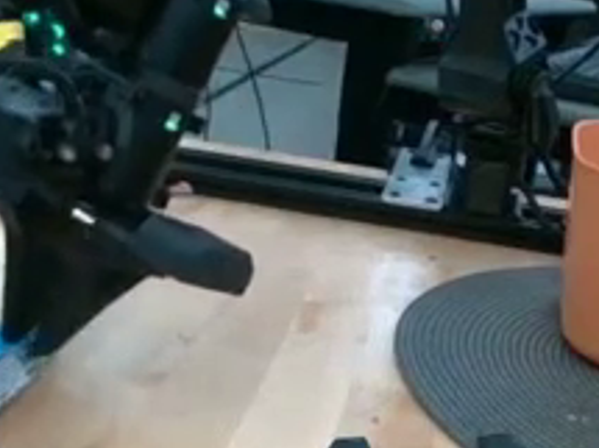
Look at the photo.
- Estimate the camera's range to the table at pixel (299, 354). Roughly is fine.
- 50 centimeters
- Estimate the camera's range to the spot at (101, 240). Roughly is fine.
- 39 centimeters
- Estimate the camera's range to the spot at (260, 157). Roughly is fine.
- 84 centimeters
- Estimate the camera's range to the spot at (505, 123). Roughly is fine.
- 70 centimeters
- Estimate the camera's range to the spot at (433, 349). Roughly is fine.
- 52 centimeters
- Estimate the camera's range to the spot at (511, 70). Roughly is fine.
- 67 centimeters
